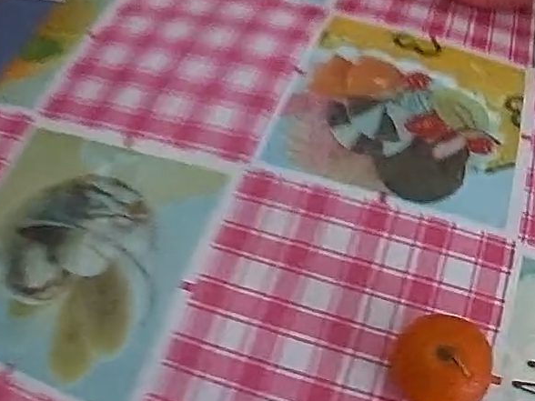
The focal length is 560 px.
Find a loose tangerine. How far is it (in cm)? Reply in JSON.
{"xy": [442, 363], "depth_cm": 18.7}
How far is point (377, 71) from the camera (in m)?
0.276
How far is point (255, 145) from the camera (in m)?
0.253
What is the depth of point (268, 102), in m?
0.263
